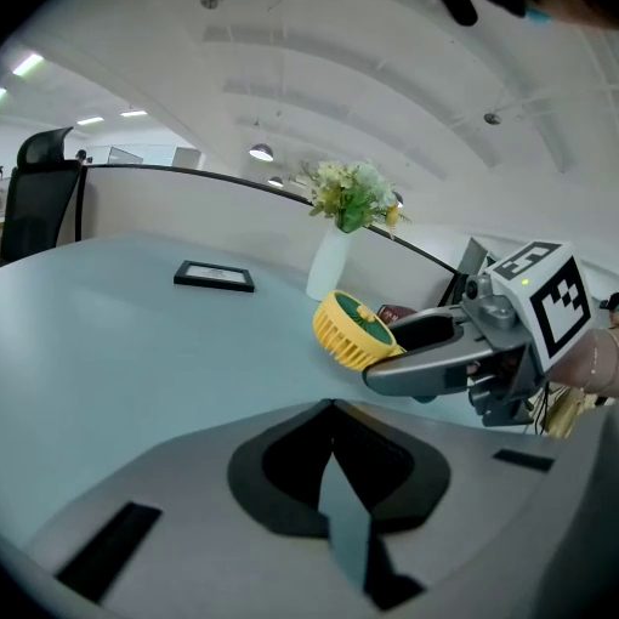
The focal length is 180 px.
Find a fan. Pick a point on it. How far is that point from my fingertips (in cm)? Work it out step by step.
Where the fingertips would meet: pixel (341, 394), depth ≈ 11.0 cm
Fan: pixel (351, 328), depth ≈ 13.2 cm
Forward = object depth − fingertip depth = 13.2 − 11.0 = 2.2 cm
Right of the fingertips ≈ 0.8 cm
Down from the fingertips ≈ -4.0 cm
Distance = √(forward² + right² + down²) = √(2.2² + 0.8² + (-4.0)²) = 4.6 cm
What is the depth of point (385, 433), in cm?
6.3
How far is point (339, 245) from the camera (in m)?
0.405
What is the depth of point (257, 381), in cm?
16.9
